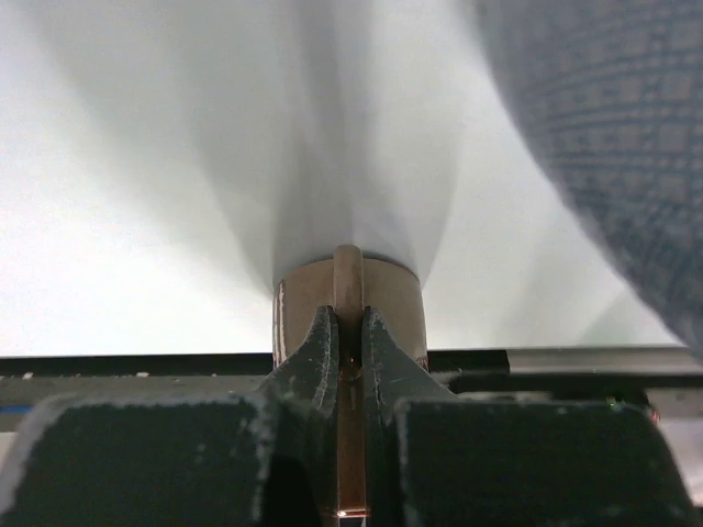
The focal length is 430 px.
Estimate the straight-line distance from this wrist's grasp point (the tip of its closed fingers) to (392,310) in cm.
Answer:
1.8

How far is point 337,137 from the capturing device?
0.13m

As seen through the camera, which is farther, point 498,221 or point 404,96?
point 498,221

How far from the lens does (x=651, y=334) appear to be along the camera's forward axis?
0.767 ft

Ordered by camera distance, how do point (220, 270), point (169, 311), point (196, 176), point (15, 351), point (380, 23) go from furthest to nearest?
point (15, 351)
point (169, 311)
point (220, 270)
point (196, 176)
point (380, 23)

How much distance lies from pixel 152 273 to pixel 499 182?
0.15 metres

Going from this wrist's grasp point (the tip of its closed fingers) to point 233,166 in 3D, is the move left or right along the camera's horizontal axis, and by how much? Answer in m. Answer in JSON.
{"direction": "left", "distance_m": 0.038}

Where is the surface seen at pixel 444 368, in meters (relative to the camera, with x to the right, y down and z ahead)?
(0.055, 0.064, 0.268)

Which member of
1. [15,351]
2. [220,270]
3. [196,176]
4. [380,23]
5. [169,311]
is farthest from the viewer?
[15,351]

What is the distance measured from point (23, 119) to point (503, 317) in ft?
0.69

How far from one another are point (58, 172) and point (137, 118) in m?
0.04

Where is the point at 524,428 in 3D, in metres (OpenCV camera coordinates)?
(0.013, 0.012, 0.032)

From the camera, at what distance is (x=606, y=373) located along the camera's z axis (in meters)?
0.28

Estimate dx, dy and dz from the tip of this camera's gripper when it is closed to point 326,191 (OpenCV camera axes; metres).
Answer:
(-0.009, -0.042, -0.003)

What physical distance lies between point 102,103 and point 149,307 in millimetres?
118

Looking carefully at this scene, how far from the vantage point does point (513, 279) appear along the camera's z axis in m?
0.19

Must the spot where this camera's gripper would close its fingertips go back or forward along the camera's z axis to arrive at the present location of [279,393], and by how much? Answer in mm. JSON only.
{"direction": "back", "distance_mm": 73}

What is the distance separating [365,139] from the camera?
5.07 inches

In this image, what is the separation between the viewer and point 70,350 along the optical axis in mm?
253

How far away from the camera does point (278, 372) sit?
89 millimetres

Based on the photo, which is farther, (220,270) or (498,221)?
(220,270)

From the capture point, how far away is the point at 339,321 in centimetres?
12.9

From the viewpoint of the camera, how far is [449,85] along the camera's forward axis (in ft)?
0.37

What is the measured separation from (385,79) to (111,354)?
234 millimetres

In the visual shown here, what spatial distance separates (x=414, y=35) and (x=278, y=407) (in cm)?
9.8

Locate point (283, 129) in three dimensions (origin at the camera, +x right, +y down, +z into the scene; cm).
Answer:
(-2.1, -4.0, 12.5)

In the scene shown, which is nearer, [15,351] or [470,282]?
[470,282]
